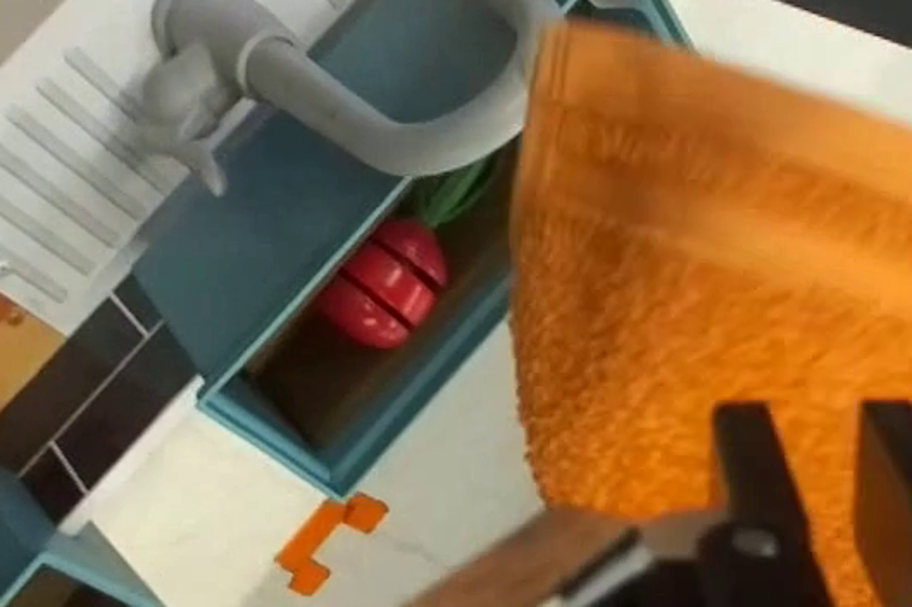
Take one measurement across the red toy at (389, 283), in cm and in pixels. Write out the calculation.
Actual size ~ 6.1 cm
Edge pixels: (346, 335), (432, 235)
Apparent size = sqrt((432 - 346)**2 + (335 - 235)**2) = 132 px
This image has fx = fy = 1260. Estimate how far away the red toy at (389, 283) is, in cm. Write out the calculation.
Distance = focal length * actual size / apparent size = 1260 * 6.1 / 132 = 58.2 cm
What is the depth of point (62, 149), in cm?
58.7
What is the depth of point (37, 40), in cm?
56.2
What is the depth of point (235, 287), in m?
0.545
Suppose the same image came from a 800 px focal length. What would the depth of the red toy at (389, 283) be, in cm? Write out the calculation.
Distance = focal length * actual size / apparent size = 800 * 6.1 / 132 = 37.0 cm
